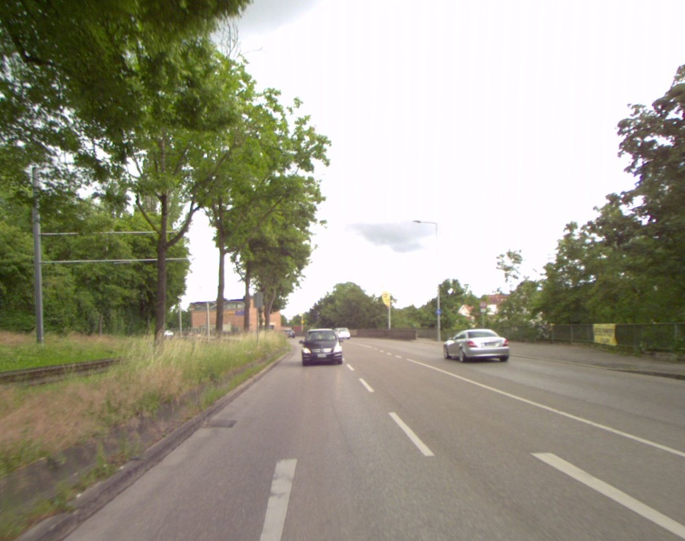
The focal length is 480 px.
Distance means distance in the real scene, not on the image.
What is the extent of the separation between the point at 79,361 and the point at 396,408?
76.9ft

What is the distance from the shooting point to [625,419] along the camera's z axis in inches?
317

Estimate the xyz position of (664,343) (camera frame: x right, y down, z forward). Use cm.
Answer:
(1119, 264, 1739)

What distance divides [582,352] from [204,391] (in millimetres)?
18860

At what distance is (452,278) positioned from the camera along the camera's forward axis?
61.0 metres

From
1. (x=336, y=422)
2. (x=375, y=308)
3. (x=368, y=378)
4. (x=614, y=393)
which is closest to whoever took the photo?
(x=336, y=422)

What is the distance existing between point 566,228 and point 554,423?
2503cm

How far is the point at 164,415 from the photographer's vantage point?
7228mm

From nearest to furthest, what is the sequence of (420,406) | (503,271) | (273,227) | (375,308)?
(420,406)
(273,227)
(503,271)
(375,308)

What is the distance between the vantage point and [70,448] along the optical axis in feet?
15.0

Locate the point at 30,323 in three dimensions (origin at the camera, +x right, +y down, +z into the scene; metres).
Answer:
(-19.88, 3.36, 29.25)

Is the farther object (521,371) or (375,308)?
(375,308)

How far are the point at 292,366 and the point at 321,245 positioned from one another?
27229mm

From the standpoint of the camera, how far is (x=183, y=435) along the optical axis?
690 centimetres

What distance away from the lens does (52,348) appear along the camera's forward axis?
25.8 m

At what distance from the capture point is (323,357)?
20.1 metres

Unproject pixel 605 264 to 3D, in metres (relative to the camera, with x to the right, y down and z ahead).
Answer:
(15.83, -0.19, 30.60)

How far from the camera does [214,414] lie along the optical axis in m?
8.78

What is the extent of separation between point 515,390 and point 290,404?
555 cm

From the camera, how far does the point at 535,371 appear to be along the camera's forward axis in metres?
15.8

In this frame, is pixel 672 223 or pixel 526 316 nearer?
pixel 672 223

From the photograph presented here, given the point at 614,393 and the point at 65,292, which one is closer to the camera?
the point at 614,393

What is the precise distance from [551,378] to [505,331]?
2505 cm
